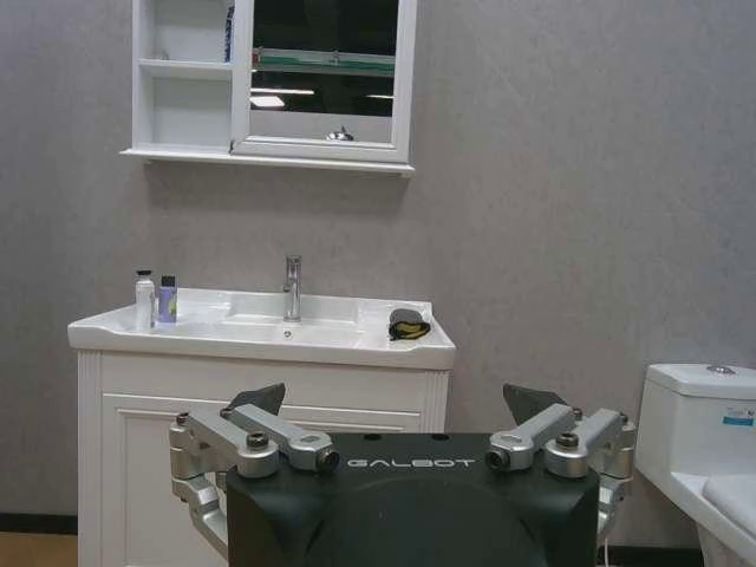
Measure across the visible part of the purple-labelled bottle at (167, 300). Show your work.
True size ~ 12.3 cm
Edge pixels: (167, 275), (167, 323)
Apparent size = 323 - 275 = 48 px
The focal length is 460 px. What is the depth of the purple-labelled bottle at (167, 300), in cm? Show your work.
Distance = focal length * true size / apparent size = 460 * 12.3 / 48 = 117.9 cm
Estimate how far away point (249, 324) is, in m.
1.273
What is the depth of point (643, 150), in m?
1.324
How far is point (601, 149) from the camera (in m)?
1.327
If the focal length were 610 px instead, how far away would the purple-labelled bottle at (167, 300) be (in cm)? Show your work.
Distance = focal length * true size / apparent size = 610 * 12.3 / 48 = 156.3 cm
